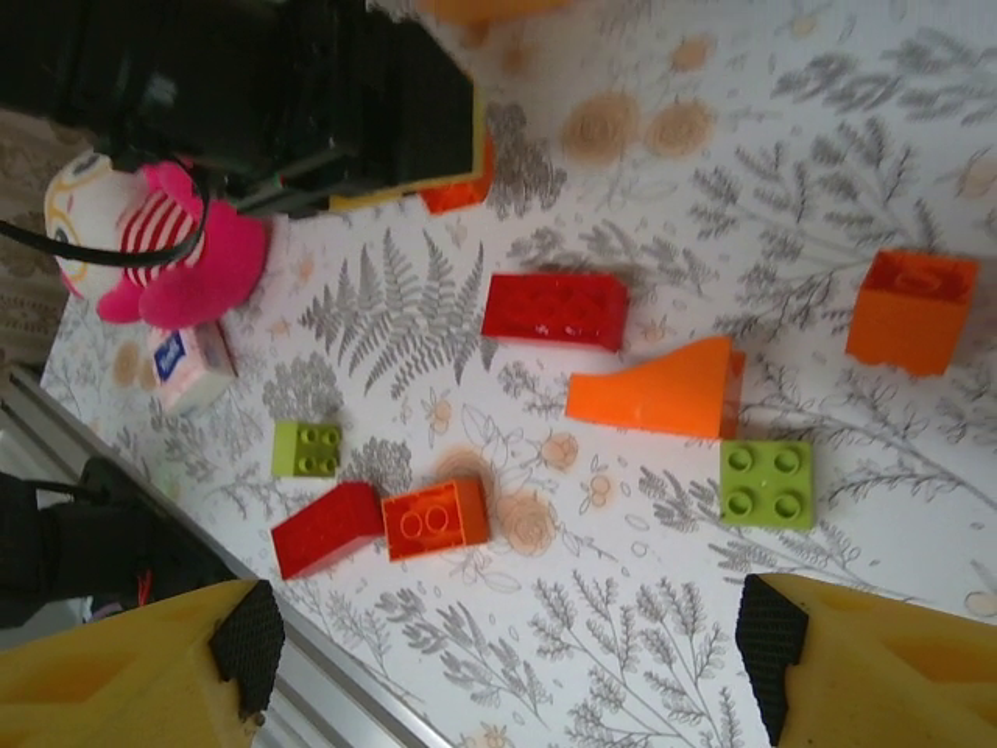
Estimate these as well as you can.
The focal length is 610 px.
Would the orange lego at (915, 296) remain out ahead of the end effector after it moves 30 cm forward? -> No.
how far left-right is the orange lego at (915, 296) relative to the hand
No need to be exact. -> 14 cm right.
